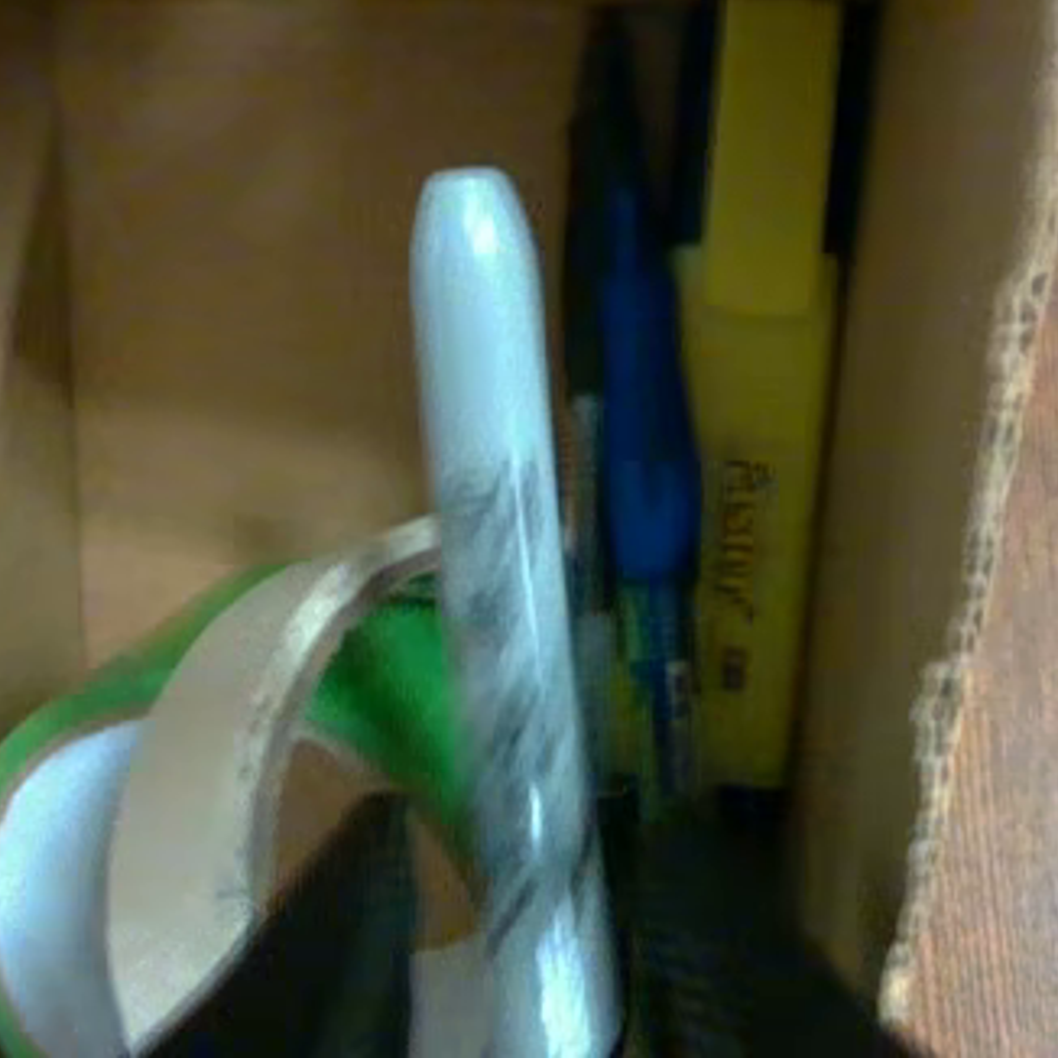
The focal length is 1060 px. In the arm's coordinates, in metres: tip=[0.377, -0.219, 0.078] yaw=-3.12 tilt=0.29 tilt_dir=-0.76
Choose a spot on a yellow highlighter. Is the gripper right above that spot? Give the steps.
Yellow highlighter: pixel (757, 274)
Spot straight below the gripper: (621, 631)
Gap right in the picture ≈ 0.015 m
Gap up in the picture ≈ 0.048 m
Picture right, in the arm's axes = (cos(yaw), sin(yaw)) = (cos(-3.12), sin(-3.12)) = (-1.000, -0.022)
Picture up, in the arm's axes = (-sin(yaw), cos(yaw)) = (0.022, -1.000)
Move = gap right × picture right + gap up × picture up = 0.015 × (-1.000, -0.022) + 0.048 × (0.022, -1.000) = (-0.014, -0.048) m
Goal = tip + move = (0.377, -0.219) + (-0.014, -0.048) = (0.363, -0.267) m
Distance to move = √((-0.014)² + (-0.048)²) = 0.050 m
Lined up (within 0.02 m)? 0.050 ≥ 0.02, so no
